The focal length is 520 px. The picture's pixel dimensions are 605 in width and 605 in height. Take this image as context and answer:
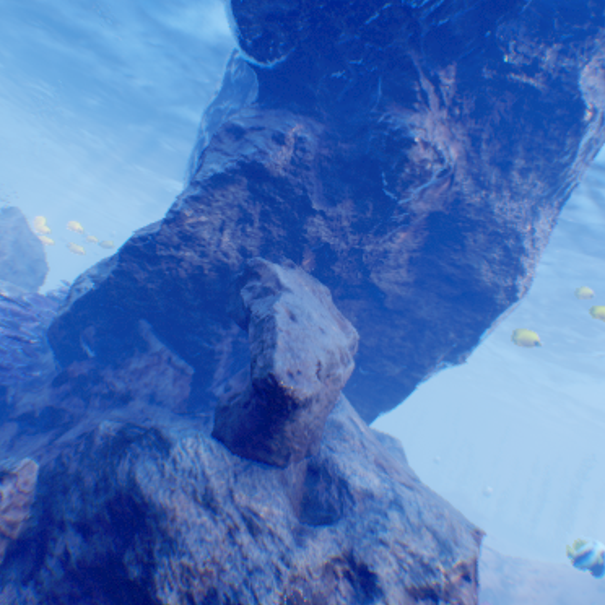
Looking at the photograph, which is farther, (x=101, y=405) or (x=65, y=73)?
(x=65, y=73)

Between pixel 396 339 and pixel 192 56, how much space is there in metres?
13.6

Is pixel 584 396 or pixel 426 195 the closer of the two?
pixel 426 195

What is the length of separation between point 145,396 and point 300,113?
4823 mm

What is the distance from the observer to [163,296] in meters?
8.05

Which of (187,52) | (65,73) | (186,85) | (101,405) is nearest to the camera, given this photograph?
(101,405)

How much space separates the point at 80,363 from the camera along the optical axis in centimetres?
825

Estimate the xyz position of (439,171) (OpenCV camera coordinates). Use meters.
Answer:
(2.03, -1.96, 7.47)

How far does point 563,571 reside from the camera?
15265mm

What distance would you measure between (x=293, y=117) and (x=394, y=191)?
1968 mm

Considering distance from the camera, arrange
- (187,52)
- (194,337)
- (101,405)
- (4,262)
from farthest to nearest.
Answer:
(187,52), (4,262), (194,337), (101,405)

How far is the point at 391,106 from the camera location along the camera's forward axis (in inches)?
296

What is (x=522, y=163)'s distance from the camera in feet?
27.5

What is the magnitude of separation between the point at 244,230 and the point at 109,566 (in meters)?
4.57

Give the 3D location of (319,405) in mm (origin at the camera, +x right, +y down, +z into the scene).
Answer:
(205, 1174, 6334)

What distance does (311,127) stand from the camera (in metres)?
7.91

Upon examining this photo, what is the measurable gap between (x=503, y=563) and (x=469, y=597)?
10.8 metres

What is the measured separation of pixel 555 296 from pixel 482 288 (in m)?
19.0

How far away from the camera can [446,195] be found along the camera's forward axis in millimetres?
8111

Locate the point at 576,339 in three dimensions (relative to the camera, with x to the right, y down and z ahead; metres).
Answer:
(16.11, 1.96, 30.79)

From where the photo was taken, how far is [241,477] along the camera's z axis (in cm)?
550

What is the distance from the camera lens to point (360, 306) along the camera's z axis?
950 centimetres

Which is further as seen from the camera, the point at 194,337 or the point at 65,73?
the point at 65,73
